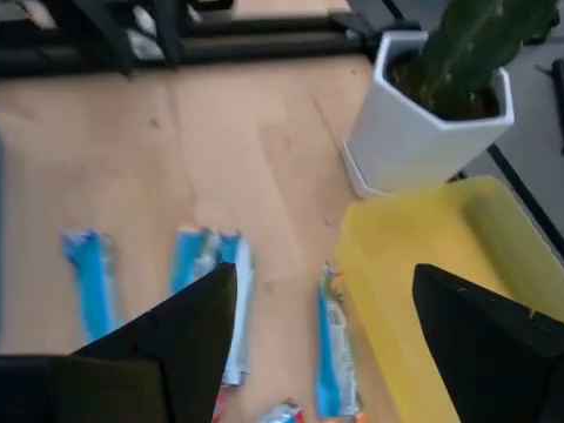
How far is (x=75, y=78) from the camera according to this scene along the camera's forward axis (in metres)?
0.459

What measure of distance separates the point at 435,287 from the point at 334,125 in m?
0.417

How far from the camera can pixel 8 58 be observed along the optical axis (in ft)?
1.403

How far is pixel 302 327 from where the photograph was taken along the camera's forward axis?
0.347 meters

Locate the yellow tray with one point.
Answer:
(464, 270)

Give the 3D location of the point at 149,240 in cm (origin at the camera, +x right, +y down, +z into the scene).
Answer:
(-12.7, 2.8, 36.8)

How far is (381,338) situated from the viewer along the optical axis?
326 millimetres

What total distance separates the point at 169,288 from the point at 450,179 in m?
0.304

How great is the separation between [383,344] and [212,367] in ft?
0.900

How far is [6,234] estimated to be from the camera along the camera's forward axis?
0.349 m

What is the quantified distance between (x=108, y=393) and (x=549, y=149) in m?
2.237

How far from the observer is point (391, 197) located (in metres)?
0.365

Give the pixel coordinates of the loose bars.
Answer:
[242,301]

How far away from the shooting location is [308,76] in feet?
1.729

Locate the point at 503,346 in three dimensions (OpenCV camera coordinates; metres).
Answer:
(0.040, 0.025, 0.068)

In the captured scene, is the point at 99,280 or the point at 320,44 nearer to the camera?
the point at 99,280

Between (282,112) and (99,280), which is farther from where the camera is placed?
(282,112)

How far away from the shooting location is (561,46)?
91.71 inches
